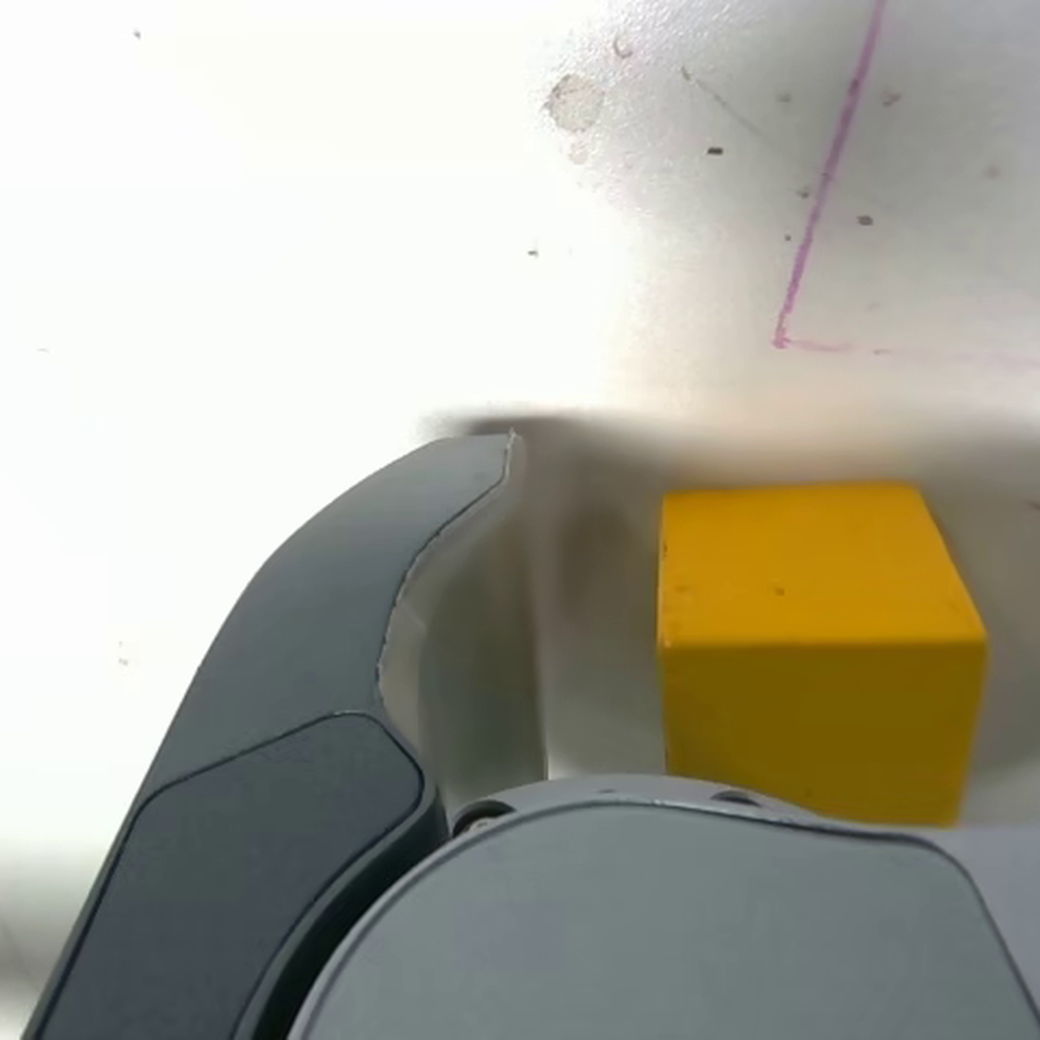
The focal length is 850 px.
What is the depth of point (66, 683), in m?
0.198
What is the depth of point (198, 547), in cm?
16.9
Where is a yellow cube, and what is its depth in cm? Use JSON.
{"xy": [822, 651], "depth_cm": 10.6}
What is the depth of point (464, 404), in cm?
14.2
